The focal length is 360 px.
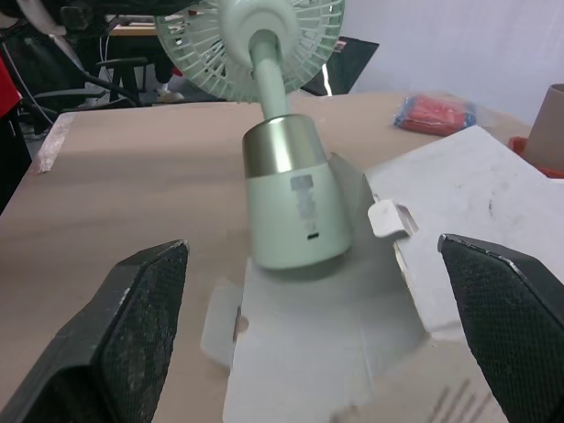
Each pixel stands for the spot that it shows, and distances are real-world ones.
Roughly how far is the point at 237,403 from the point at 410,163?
0.585 feet

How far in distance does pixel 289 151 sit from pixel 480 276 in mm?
177

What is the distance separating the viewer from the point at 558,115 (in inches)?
16.37

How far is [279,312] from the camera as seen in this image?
249 millimetres

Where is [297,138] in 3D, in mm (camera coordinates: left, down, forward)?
(-11, -50, 248)

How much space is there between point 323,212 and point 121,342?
19.2 cm

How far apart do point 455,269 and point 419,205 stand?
112mm

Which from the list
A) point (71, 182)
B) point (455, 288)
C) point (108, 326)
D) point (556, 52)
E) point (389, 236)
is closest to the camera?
point (108, 326)

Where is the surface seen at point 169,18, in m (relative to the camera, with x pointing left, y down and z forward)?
(0.086, -0.146, 0.274)

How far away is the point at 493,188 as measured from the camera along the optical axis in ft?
0.607

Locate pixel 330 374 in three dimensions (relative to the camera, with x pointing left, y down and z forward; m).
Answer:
(-0.029, 0.097, 0.210)

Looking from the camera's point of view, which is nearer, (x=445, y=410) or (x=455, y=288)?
(x=455, y=288)

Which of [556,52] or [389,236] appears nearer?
[389,236]

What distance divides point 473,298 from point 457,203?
0.387 feet

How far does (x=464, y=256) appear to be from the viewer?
0.288 feet

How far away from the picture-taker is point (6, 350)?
219mm

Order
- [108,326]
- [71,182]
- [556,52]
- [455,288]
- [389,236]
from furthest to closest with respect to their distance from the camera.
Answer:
[556,52] → [71,182] → [389,236] → [455,288] → [108,326]

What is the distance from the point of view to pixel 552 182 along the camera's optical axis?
0.563ft

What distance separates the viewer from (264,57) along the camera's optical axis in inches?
10.62

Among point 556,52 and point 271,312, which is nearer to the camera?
point 271,312

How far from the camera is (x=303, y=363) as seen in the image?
0.215 meters

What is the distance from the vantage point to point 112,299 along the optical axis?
0.065 meters

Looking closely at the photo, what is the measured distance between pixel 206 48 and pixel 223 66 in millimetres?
19
